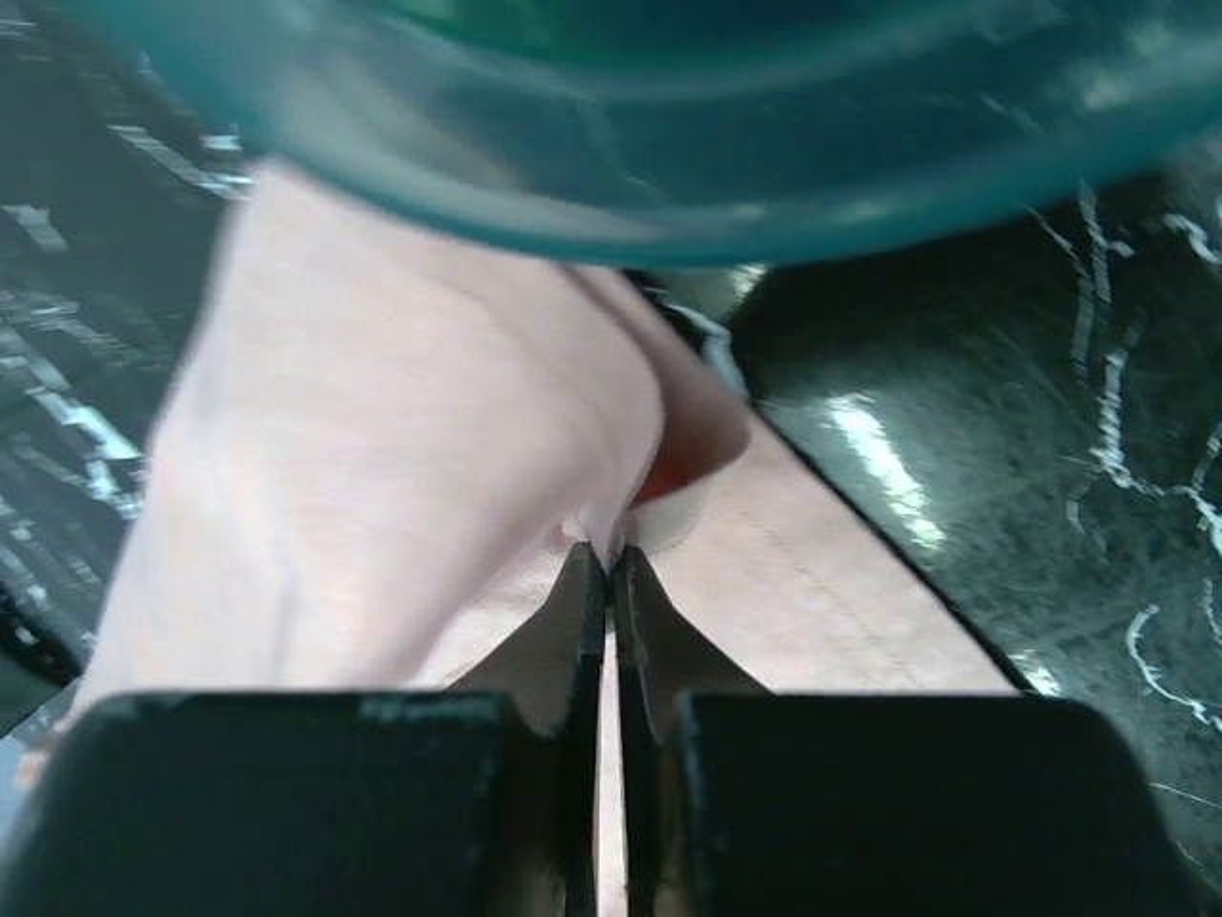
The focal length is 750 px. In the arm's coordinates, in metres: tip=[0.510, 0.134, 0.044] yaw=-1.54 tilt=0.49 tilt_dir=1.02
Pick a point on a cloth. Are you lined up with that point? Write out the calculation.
Cloth: pixel (409, 409)
Spot straight below the gripper: (657, 490)
Error right in the image ~ -0.068 m
Error up in the image ~ 0.005 m
Image right, in the arm's axes = (cos(yaw), sin(yaw)) = (cos(-1.54), sin(-1.54)) = (0.031, -1.000)
Image up, in the arm's axes = (-sin(yaw), cos(yaw)) = (1.000, 0.031)
Move = error right * image right + error up * image up = -0.068 * (0.031, -1.000) + 0.005 * (1.000, 0.031) = (0.003, 0.068) m
New position = tip + move = (0.510, 0.134) + (0.003, 0.068) = (0.513, 0.202) m
Length of the move = sqrt(0.003**2 + 0.068**2) = 0.068 m
Lined up (within 0.02 m)? 0.068 >= 0.02, so no
